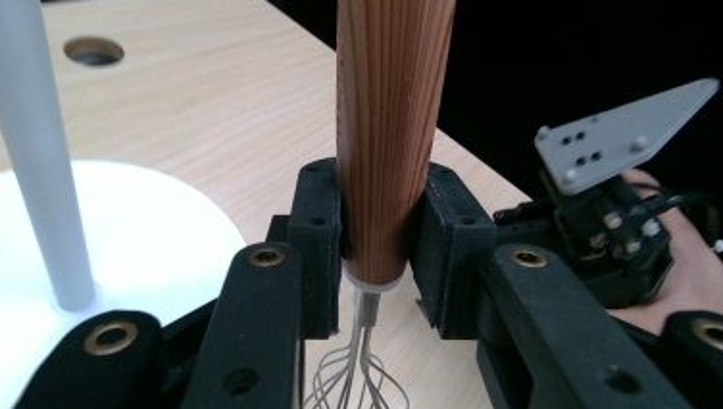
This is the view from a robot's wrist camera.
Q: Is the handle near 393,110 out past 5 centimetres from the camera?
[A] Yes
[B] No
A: [A]
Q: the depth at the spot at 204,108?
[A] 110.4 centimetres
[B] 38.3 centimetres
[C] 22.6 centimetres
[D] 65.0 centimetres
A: [B]
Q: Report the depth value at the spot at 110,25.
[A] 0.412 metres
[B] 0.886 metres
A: [A]
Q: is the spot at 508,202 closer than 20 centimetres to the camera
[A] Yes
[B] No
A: [B]
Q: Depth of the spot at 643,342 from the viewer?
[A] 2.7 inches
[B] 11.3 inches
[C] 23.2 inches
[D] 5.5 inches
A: [A]
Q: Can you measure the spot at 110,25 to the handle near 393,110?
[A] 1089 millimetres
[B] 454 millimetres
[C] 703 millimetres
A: [B]
